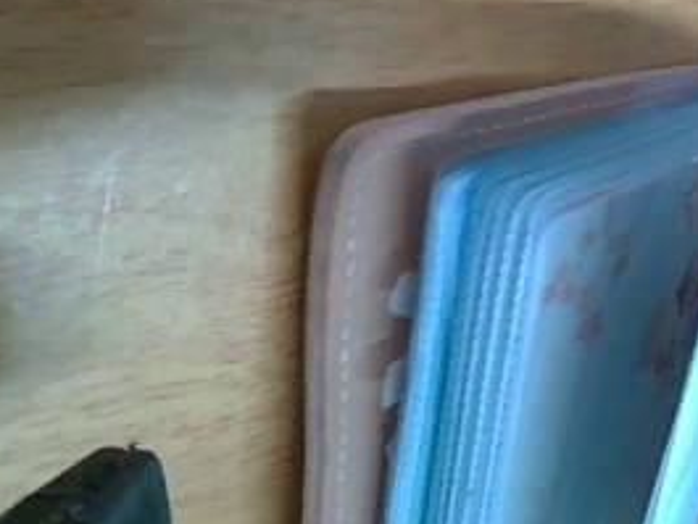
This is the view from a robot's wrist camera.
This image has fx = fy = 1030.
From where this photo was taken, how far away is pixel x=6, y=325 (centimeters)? The camera is 11.0 centimeters from pixel x=6, y=325.
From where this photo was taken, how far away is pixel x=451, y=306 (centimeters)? The camera is 13.3 centimeters from pixel x=451, y=306.
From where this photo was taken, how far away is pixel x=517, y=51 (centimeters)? The camera is 13.6 centimeters from pixel x=517, y=51.
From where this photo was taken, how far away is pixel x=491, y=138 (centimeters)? The camera is 13.5 centimeters from pixel x=491, y=138.
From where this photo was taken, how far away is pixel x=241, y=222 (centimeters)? The camera is 12.2 centimeters from pixel x=241, y=222.
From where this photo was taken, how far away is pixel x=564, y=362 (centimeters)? The camera is 14.2 centimeters from pixel x=564, y=362.
